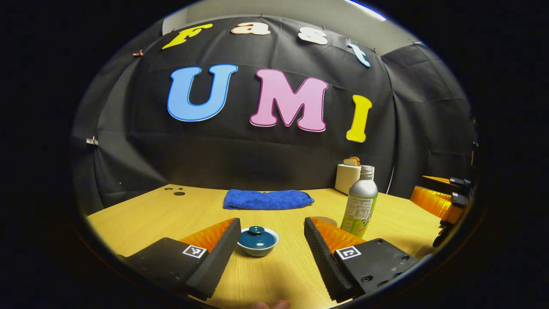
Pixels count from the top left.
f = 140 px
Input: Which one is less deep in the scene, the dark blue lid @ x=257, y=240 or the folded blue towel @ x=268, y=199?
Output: the dark blue lid
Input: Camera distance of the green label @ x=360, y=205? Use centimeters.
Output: 18.8 cm
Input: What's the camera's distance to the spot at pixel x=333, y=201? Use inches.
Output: 19.8 in
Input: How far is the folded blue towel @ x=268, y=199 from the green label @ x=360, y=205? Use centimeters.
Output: 34.2 cm
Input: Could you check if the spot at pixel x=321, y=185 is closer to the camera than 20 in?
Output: no
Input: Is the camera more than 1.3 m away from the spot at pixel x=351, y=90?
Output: no
